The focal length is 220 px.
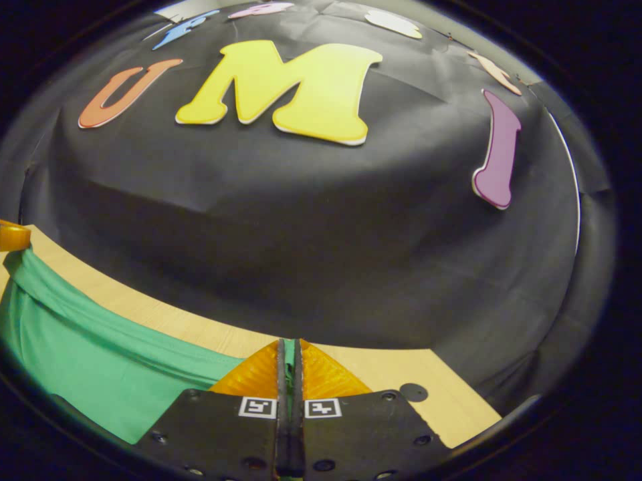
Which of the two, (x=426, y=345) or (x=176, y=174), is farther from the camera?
(x=426, y=345)

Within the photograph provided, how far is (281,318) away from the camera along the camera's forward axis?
332 mm

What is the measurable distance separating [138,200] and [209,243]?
0.163 meters

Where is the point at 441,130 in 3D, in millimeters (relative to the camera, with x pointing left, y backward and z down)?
(-213, -278, -212)

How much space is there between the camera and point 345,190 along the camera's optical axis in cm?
29.1

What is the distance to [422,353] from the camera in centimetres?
36.1

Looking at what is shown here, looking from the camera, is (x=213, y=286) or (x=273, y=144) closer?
(x=273, y=144)

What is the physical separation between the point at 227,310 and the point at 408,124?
18.22 inches

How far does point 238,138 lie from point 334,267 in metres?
0.266

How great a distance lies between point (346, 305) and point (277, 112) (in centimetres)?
36.5

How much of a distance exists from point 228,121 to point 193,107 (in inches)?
3.62

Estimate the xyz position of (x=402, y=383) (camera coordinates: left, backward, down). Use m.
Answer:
(-0.142, -0.254, 0.256)

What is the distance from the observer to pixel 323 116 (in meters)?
0.274

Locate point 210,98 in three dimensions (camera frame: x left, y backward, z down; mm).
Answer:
(178, -257, -287)

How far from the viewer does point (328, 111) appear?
273mm

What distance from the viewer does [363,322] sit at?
0.345 meters

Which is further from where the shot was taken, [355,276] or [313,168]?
[355,276]

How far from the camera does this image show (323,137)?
0.912ft

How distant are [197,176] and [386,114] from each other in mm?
316

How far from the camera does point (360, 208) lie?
0.300m

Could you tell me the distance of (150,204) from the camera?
10.33 inches
